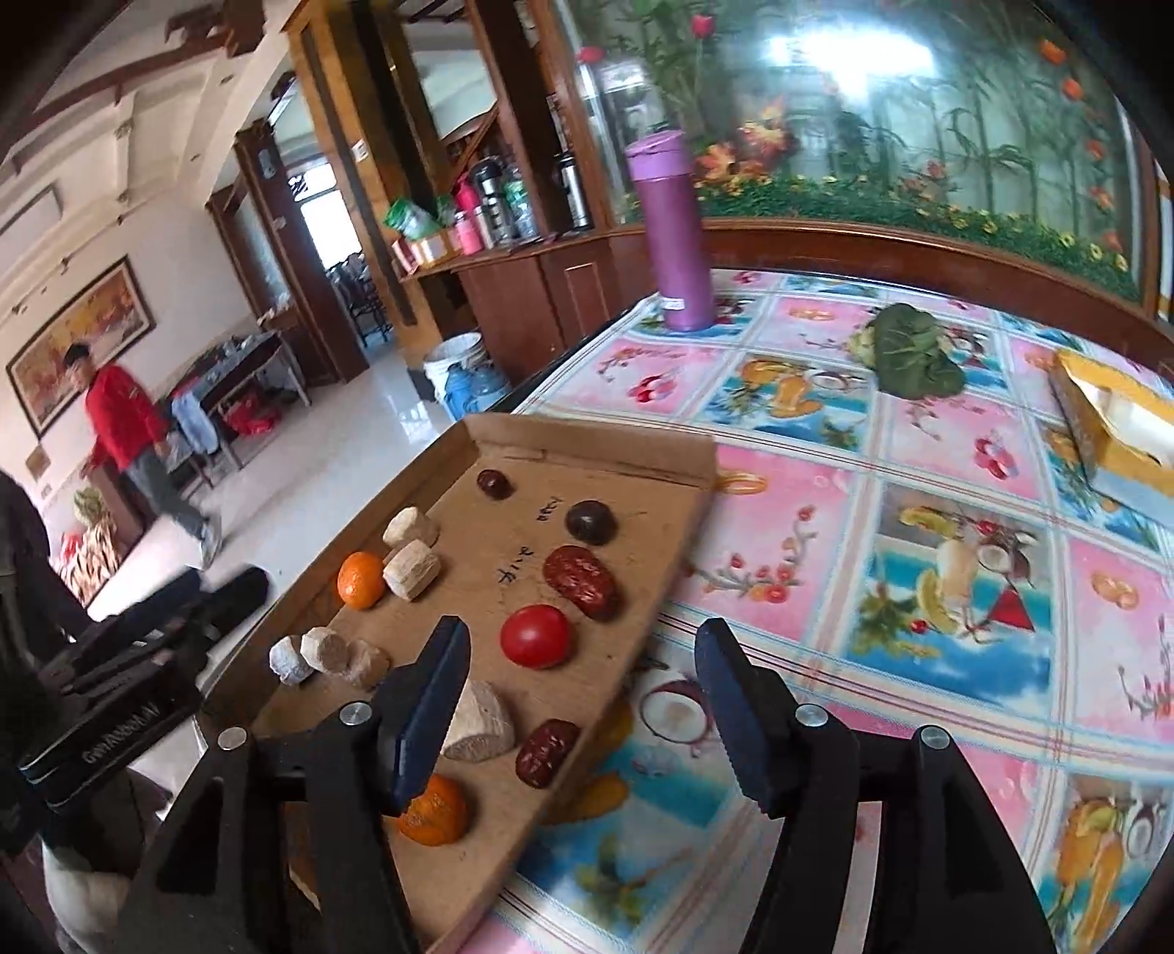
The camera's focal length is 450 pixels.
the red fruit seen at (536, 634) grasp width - 3.3 cm
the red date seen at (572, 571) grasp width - 2.4 cm
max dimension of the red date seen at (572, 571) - 4.4 cm
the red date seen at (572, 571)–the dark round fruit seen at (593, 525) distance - 4.1 cm
